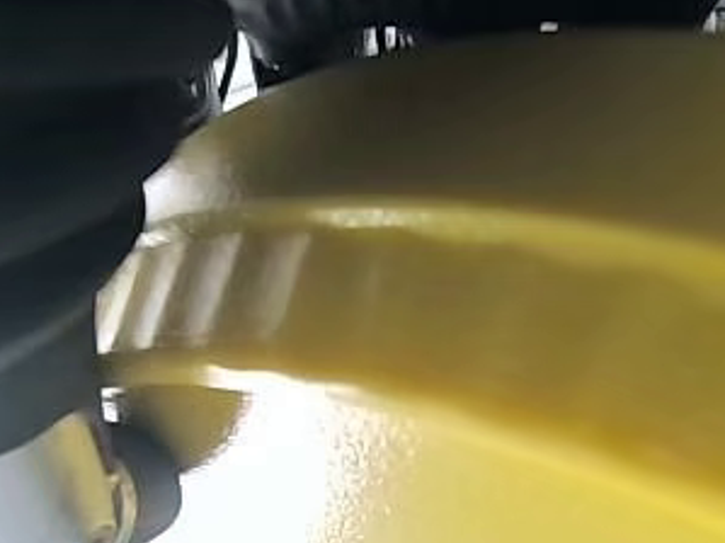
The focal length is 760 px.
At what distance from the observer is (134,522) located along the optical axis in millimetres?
105

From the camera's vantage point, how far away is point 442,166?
0.220 feet

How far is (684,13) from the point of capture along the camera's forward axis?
8.3 centimetres

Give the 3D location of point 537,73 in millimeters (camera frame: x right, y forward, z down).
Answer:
(15, 68, -17)

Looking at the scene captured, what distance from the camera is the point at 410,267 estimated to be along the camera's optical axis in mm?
66

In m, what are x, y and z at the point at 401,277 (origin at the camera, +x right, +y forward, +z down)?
(0.003, 0.066, 0.001)

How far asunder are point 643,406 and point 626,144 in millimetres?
21

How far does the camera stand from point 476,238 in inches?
2.48

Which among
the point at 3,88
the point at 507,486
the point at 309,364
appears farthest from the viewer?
the point at 507,486

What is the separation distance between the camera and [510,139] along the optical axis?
2.57 inches

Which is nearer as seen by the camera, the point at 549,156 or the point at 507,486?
the point at 549,156

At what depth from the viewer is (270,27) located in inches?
3.27

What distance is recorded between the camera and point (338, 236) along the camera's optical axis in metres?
0.071

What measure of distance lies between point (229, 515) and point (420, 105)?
9.3cm

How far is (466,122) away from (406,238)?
0.037 feet

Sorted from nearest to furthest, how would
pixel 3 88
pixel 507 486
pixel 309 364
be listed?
pixel 3 88 < pixel 309 364 < pixel 507 486

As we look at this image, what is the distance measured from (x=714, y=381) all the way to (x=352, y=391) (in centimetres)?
2.9

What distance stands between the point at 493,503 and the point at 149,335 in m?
0.051

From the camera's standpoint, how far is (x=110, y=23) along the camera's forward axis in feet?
0.161

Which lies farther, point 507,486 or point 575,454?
point 507,486

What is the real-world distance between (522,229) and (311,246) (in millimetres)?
21

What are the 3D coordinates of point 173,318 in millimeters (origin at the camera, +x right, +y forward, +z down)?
(-19, 79, 5)

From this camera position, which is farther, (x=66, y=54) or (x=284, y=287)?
(x=284, y=287)
